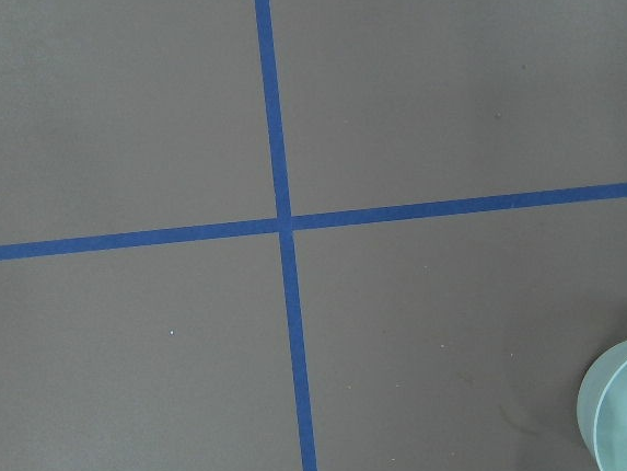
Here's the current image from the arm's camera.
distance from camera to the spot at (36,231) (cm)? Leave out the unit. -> 36.8
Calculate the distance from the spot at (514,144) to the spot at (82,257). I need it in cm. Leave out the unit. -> 32.0
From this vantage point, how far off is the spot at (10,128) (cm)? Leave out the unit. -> 36.5
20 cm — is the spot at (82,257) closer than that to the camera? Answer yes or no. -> No.
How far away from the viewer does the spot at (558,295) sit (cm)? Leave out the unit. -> 36.2
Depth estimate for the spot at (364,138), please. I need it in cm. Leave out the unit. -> 36.1
